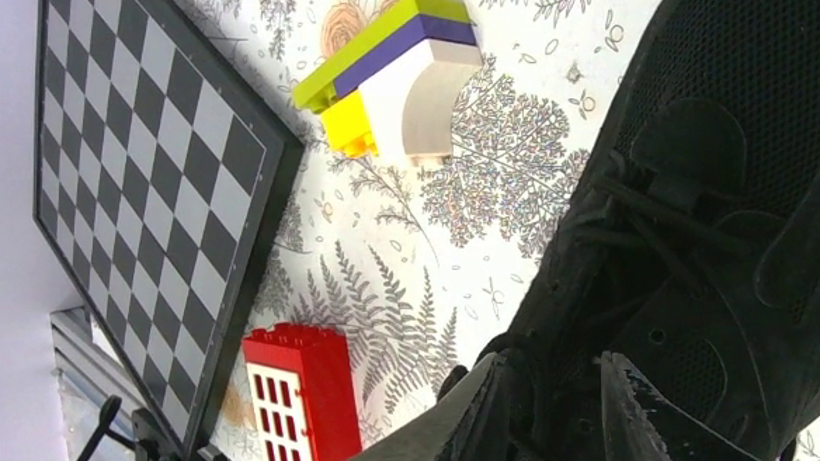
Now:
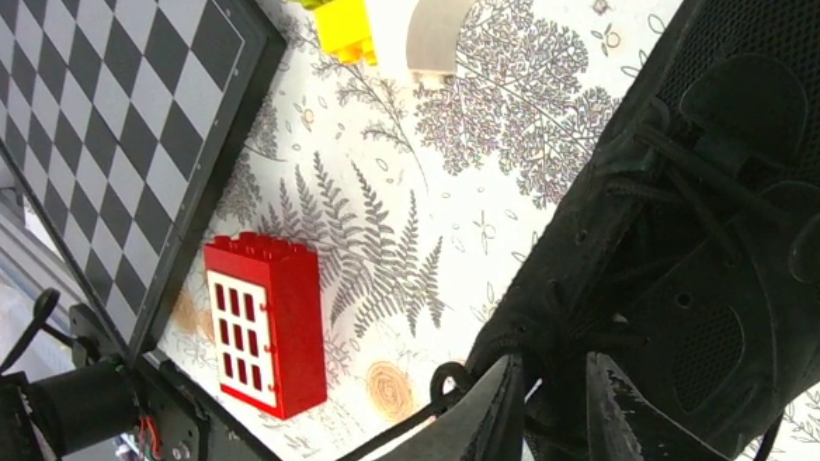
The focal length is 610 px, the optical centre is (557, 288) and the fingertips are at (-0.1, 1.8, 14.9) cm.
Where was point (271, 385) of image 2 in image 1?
out of view
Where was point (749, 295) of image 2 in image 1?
[721, 326]
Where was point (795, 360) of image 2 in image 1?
[782, 387]
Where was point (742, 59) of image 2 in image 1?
[679, 104]
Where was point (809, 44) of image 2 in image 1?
[741, 84]
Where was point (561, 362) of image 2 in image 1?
[549, 404]
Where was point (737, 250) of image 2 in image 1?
[701, 283]
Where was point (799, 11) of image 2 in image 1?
[727, 56]
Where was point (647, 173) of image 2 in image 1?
[609, 220]
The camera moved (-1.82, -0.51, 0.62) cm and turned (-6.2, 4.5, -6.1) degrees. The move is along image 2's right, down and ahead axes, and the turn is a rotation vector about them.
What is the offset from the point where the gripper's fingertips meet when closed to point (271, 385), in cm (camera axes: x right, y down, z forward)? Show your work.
Match in image 1: out of view, so can't triangulate
Depth ≈ 34.9 cm
Right of the camera = (x − centre x) × depth / focal length = (271 − 557) × 34.9 / 610 = -16.4 cm
Down from the camera = (y − centre y) × depth / focal length = (385 − 288) × 34.9 / 610 = 5.5 cm
Offset = (right, down, depth) − fingertips = (-16.4, 5.5, 34.9) − (-0.1, 1.8, 14.9) = (-16.3, 3.7, 20.0) cm
Between the fingers? no
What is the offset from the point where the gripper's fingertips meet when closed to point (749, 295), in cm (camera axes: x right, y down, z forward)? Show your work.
Match in image 1: (721, 326)
Lens distortion: small
Corrected for the turn = (721, 326) rotated by (6.2, -4.5, 6.1) degrees = (669, 274)
Shift in x = 669 − 749 = -80 px
Pixels from centre = 669 − 557 = 112 px
Depth = (focal length × move right − pixels from centre × move ahead) / shift = (610 × (-1.82) − 112 × 0.62) / (-80) = (-1110.2 − 69.44) / (-80) = -1179.64 / (-80) = 14.7 cm
Right of the camera = (x − centre x) × depth / focal length = (749 − 557) × 14.7 / 610 = 4.6 cm
Down from the camera = (y − centre y) × depth / focal length = (295 − 288) × 14.7 / 610 = 0.2 cm
Offset = (right, down, depth) − fingertips = (4.6, 0.2, 14.7) − (-0.1, 1.8, 14.9) = (4.7, -1.6, -0.2) cm
Between the fingers? maybe
